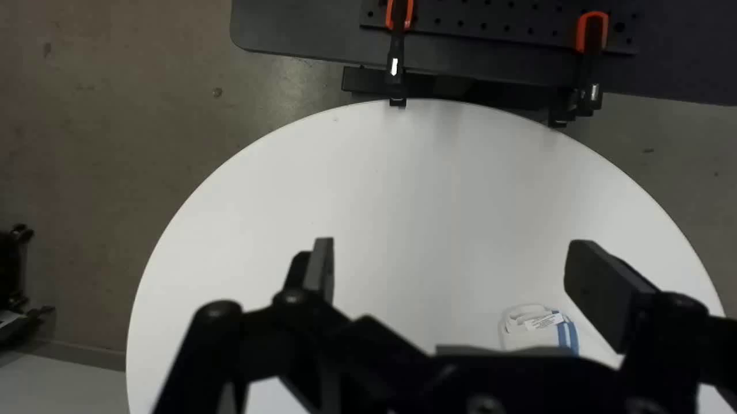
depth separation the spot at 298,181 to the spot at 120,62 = 88 centimetres.
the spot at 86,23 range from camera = 150 centimetres.
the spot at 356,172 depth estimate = 61 centimetres.
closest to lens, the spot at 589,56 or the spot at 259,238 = The spot at 589,56.
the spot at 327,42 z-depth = 48 centimetres.
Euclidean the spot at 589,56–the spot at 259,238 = 49 centimetres.
